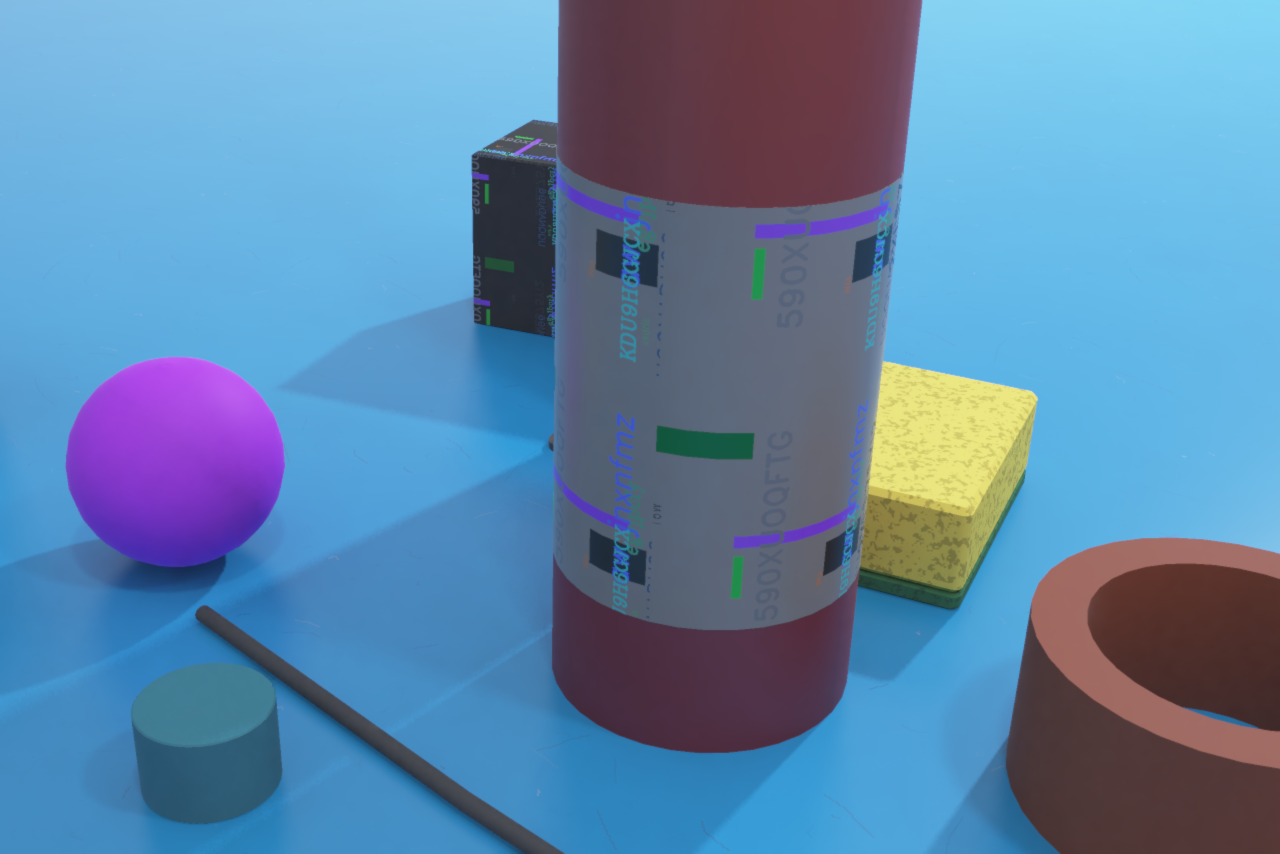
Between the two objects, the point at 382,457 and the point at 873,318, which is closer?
the point at 873,318

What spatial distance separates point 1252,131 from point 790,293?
0.79 metres

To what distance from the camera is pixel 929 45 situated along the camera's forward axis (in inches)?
49.21

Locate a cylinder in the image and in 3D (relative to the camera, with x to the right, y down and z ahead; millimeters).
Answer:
(207, 742), at (-106, 78, 381)

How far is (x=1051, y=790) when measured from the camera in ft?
1.28

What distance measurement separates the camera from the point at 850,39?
34.5 centimetres

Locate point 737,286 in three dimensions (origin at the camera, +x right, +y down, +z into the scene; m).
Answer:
(0.023, -0.033, 0.363)

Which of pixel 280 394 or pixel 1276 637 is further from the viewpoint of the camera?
pixel 280 394

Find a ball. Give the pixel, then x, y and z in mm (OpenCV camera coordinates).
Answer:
(175, 461), at (-138, 10, 462)

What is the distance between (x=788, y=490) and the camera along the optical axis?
39.1cm

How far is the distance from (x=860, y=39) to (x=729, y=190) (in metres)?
0.04

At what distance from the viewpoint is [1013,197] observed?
0.89 m

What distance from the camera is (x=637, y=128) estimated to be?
0.35 m

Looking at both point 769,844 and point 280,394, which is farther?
point 280,394

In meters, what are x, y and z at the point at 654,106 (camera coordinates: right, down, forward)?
(0.003, -0.072, 0.350)

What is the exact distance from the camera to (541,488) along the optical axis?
55.6 cm

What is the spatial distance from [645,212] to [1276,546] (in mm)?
294

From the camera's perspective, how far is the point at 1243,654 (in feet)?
1.43

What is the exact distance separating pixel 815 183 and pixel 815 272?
22 mm
